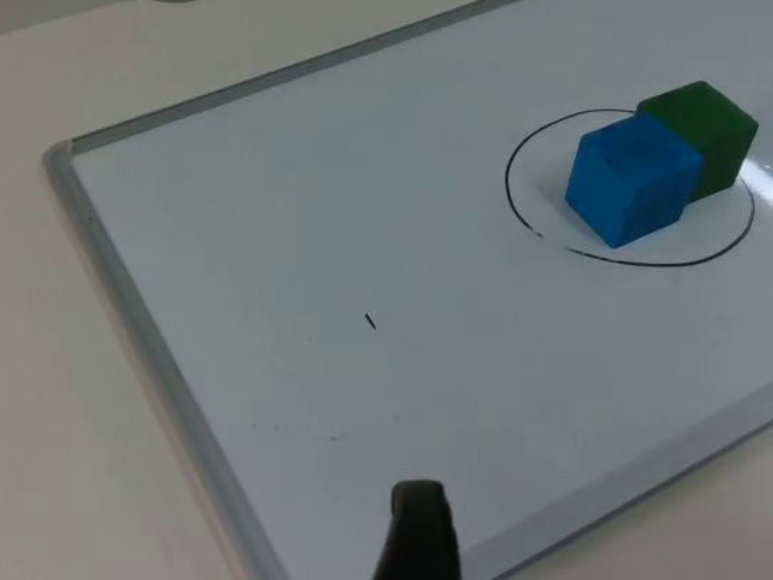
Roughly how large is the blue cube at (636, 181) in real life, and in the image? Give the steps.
Physical size ≈ 7.6 cm
Endpoints: (588, 133), (676, 220)
Size in the image = √((676 - 588)² + (220 - 133)²) = 124 px
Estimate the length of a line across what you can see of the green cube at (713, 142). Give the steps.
Physical size ≈ 6.5 cm
Endpoints: (679, 88), (735, 178)
Size in the image = √((735 - 679)² + (178 - 88)²) = 106 px
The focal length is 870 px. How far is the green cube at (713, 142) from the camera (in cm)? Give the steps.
Distance from the camera = focal length × physical size / size in the image = 870 × 6.5 / 106 = 53.3 cm
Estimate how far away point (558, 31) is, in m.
0.665
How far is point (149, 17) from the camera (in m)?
0.705
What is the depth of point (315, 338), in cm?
48.1
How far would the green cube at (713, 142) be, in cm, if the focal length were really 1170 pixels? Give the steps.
Distance from the camera = focal length × physical size / size in the image = 1170 × 6.5 / 106 = 71.7 cm
